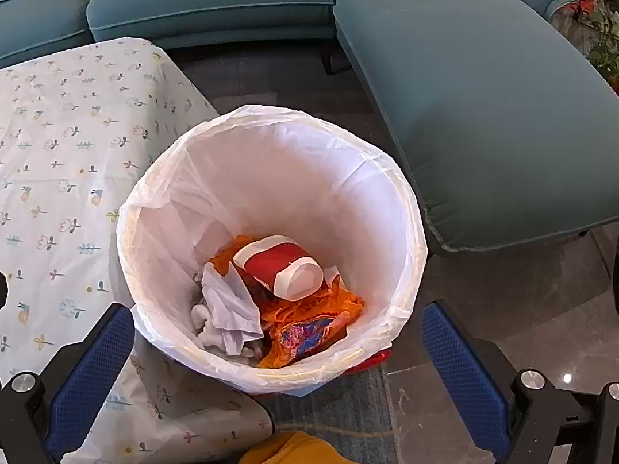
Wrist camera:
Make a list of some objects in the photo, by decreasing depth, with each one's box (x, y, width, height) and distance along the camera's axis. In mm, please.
- red and white cup: [233, 235, 91, 66], 388 mm
- crumpled white tissue: [198, 262, 65, 94], 383 mm
- orange plastic wrapper: [210, 234, 155, 134], 368 mm

